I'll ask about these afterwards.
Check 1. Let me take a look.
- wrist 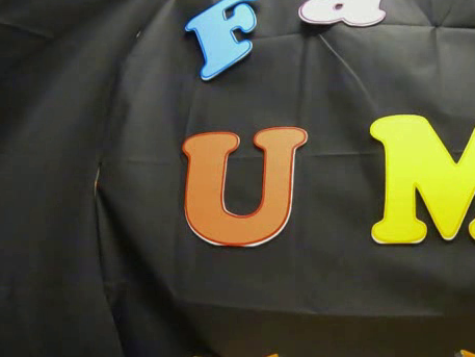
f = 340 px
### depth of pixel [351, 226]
61.9 centimeters

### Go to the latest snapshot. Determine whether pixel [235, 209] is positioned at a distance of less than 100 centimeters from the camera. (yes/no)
yes

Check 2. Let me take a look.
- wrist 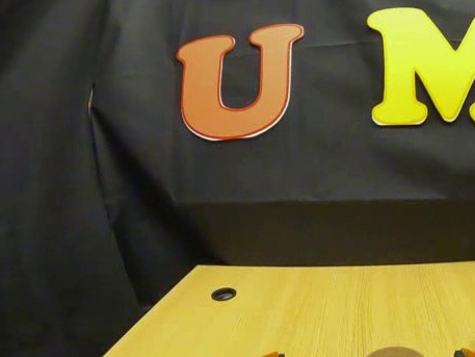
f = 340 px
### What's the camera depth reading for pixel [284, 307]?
54.7 centimeters

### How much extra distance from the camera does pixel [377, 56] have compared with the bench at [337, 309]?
8.9 centimeters

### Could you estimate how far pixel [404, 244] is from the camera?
60.8 centimeters

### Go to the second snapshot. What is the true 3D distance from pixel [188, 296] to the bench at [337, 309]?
30.9 centimeters

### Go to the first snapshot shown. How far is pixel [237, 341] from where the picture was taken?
66.8 centimeters

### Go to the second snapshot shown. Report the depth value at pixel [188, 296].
64.8 centimeters

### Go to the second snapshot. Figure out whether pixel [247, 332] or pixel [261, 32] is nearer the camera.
pixel [247, 332]

